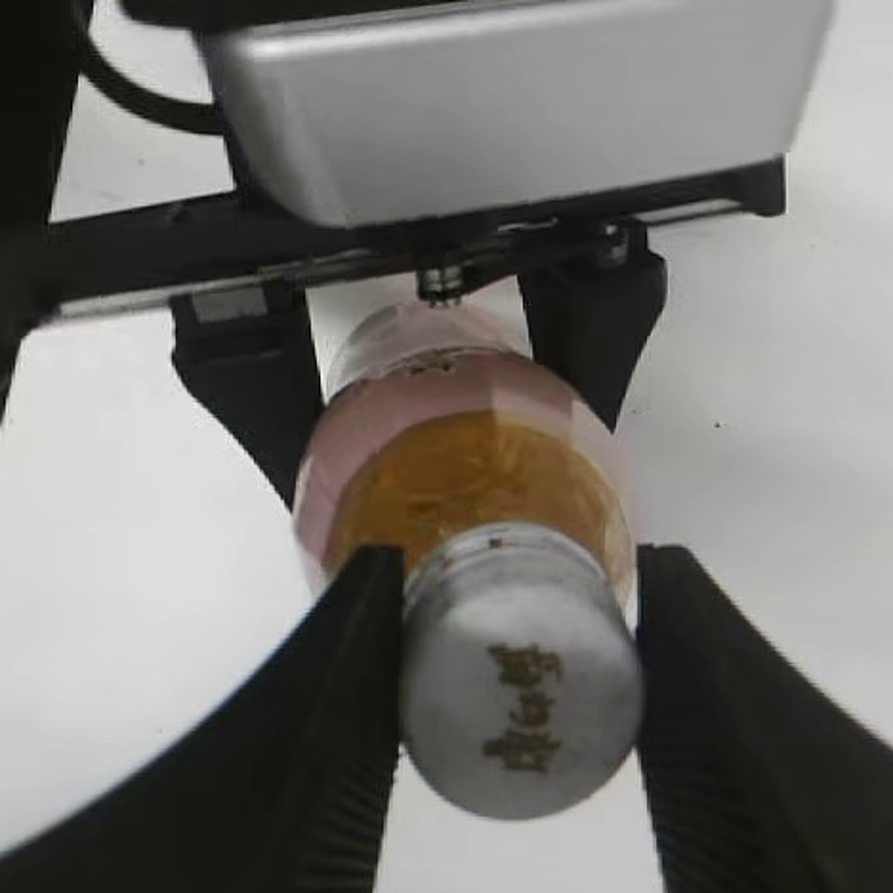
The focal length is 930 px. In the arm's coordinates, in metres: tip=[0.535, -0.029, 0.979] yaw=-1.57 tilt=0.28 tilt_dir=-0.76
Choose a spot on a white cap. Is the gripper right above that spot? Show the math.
White cap: pixel (523, 697)
Going straight down, the gripper lands at: (524, 619)
Offset right in the picture: about -0.004 m
Offset up in the picture: about 0.000 m
Picture right, in the arm's axes = (cos(yaw), sin(yaw)) = (cos(-1.57), sin(-1.57)) = (0.001, -1.000)
Picture up, in the arm's axes = (-sin(yaw), cos(yaw)) = (1.000, 0.001)
Move = offset right * picture right + offset up * picture up = -0.004 * (0.001, -1.000) + 0.000 * (1.000, 0.001) = (0.000, 0.004) m
Goal = tip + move = (0.535, -0.029) + (0.000, 0.004) = (0.535, -0.025) m
Distance to move = sqrt(0.000^2 + 0.004^2) = 0.004 m
Lined up (within 0.02 m)? 0.004 < 0.02, so yes
